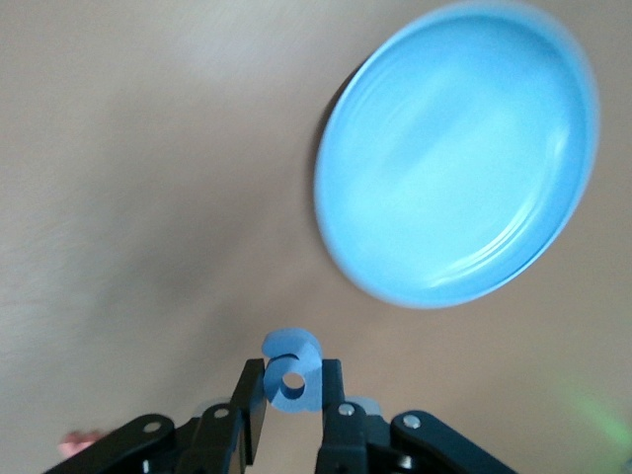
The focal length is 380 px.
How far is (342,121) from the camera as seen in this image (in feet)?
0.755

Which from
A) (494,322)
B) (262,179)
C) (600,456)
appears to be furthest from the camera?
(600,456)

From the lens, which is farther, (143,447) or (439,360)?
(439,360)

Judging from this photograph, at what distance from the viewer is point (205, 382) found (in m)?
0.301

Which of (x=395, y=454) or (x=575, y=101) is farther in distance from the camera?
(x=575, y=101)

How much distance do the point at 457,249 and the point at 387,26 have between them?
0.164m

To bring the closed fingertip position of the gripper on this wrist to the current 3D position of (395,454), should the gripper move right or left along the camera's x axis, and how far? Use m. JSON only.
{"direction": "right", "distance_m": 0.032}

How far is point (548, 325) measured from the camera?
1.163ft

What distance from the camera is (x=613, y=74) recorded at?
0.267 meters

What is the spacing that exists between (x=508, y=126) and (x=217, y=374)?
0.924ft

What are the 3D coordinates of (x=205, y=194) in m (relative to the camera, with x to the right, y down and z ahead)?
(-0.071, -0.028, 0.243)

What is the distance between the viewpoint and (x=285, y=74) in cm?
22.4

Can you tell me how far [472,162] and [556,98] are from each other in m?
0.066

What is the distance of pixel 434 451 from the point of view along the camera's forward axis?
95 mm

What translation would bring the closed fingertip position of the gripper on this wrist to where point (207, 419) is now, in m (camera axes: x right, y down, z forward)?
(-0.022, -0.006, -0.051)

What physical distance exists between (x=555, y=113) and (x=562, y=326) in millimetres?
209

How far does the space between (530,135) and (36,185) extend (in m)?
0.319

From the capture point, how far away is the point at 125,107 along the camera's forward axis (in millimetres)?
214

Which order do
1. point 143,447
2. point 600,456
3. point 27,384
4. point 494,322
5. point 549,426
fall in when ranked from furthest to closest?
point 600,456, point 549,426, point 494,322, point 27,384, point 143,447

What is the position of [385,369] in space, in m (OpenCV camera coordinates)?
(0.059, 0.115, 0.334)

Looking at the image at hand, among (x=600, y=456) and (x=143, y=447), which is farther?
(x=600, y=456)

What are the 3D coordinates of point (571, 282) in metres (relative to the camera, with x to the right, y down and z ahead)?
(0.227, 0.040, 0.339)

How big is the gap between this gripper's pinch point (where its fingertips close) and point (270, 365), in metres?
0.023

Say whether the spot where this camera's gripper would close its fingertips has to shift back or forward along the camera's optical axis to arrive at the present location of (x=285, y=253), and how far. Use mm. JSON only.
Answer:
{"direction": "forward", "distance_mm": 106}

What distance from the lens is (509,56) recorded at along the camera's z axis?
0.238m

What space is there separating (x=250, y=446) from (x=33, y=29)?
223mm

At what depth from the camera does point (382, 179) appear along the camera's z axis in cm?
25.8
